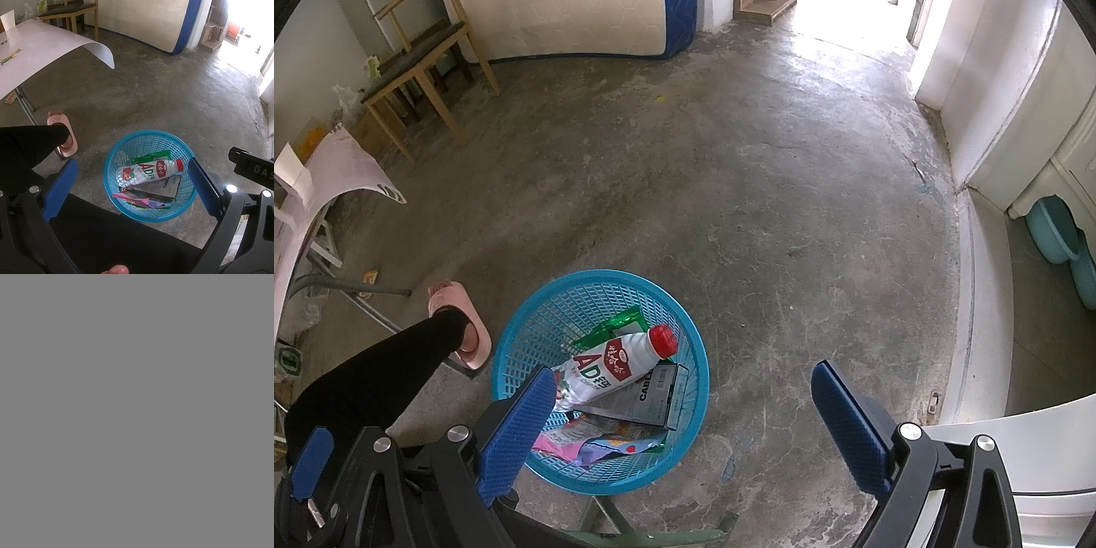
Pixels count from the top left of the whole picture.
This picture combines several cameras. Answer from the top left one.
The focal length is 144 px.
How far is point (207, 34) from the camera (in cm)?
133.6
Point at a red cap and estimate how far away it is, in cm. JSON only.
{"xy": [179, 165], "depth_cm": 37.4}
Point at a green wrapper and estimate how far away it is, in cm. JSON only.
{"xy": [151, 155], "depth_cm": 44.4}
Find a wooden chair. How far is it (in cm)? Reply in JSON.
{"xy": [72, 12], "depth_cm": 69.2}
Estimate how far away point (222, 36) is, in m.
1.486
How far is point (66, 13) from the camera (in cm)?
68.9
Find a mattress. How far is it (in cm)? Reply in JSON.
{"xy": [144, 7], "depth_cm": 94.8}
